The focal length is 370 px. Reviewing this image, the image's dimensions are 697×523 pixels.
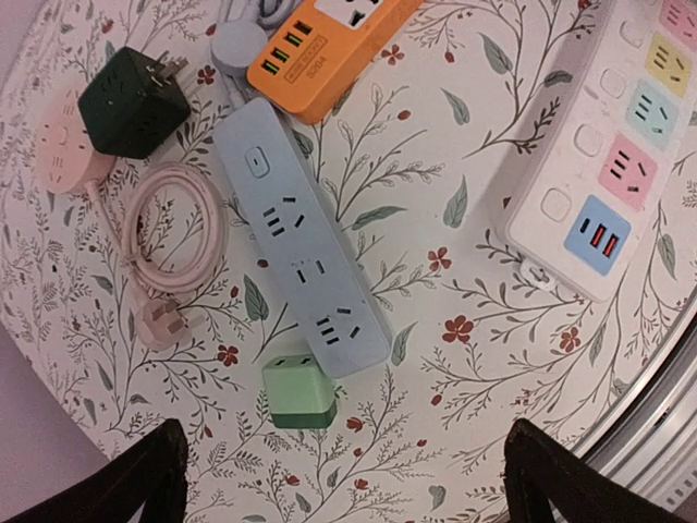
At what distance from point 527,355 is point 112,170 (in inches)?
13.61

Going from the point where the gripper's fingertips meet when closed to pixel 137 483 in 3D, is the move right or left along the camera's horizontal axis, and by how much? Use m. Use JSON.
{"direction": "left", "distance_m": 0.048}

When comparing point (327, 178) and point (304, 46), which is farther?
point (327, 178)

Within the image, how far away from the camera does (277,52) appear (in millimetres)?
199

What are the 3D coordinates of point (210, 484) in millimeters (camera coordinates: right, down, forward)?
(-123, 209, 280)

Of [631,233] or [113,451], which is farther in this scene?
[113,451]

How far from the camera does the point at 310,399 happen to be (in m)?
0.219

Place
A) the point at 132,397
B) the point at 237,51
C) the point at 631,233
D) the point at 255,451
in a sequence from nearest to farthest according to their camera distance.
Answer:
the point at 631,233 < the point at 237,51 < the point at 255,451 < the point at 132,397

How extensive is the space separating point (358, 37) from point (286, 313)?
178 millimetres

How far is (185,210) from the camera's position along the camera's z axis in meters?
0.254

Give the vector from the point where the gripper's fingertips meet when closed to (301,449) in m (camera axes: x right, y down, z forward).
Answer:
(-0.034, 0.094, 0.162)

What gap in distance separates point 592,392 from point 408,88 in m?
0.238

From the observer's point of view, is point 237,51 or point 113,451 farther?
point 113,451

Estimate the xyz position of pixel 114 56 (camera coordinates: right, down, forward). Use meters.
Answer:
(-0.156, -0.136, 0.194)

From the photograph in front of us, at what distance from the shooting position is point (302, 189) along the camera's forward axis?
0.672 feet

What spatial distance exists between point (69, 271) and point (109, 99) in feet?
0.615

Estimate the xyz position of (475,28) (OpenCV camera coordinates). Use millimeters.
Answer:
(84, -146, 198)

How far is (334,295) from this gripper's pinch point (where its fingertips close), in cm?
11.9

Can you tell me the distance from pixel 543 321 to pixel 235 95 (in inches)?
9.58

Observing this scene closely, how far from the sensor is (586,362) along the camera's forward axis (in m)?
0.205

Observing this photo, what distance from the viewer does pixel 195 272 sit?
0.237m

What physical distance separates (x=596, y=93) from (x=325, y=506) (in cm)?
34.8

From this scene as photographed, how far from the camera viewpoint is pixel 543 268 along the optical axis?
0.592 ft

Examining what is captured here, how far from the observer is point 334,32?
0.188m

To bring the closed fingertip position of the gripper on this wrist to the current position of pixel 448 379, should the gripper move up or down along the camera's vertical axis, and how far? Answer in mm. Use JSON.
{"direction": "down", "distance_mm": 28}

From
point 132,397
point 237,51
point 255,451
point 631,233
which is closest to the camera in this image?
point 631,233

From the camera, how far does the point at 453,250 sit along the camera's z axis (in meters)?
0.217
